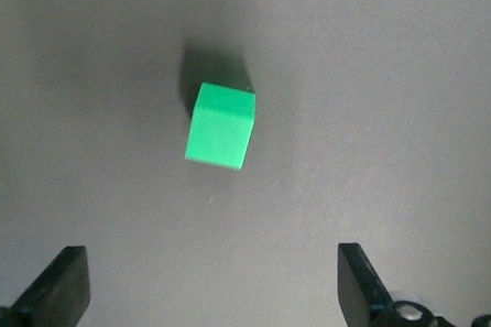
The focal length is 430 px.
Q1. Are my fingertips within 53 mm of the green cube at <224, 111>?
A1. No.

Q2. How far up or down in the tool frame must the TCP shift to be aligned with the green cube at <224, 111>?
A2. 55 mm up.

